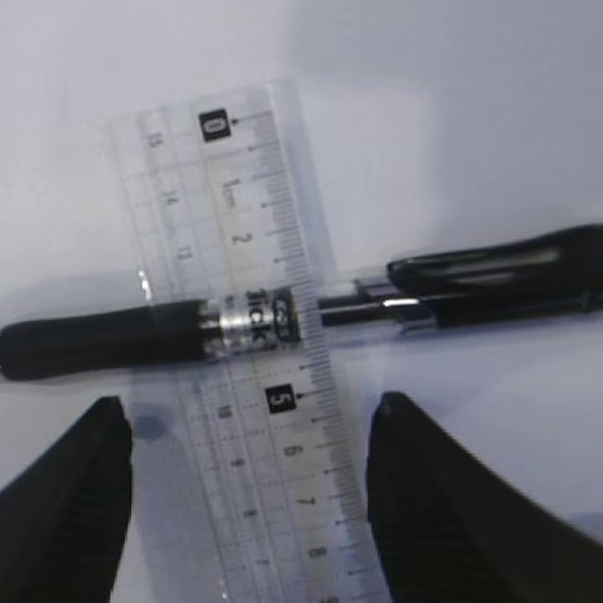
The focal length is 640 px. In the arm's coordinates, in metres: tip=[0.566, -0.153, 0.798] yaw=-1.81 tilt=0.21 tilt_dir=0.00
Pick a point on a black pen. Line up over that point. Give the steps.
Black pen: pixel (261, 319)
Spot straight below the gripper: (244, 412)
Gap right in the image: about 0.004 m
Gap up in the image: about 0.019 m
Image right, in the arm's axes = (cos(yaw), sin(yaw)) = (cos(-1.81), sin(-1.81)) = (-0.237, -0.972)
Image up, in the arm's axes = (-sin(yaw), cos(yaw)) = (0.972, -0.237)
Move = gap right * image right + gap up * image up = 0.004 * (-0.237, -0.972) + 0.019 * (0.972, -0.237) = (0.018, -0.008) m
New position = tip + move = (0.566, -0.153) + (0.018, -0.008) = (0.584, -0.161) m
Length of the move = sqrt(0.018^2 + (-0.008)^2) = 0.01970 m
Lined up before the move (within 0.02 m)? 0.01970 < 0.02, so yes
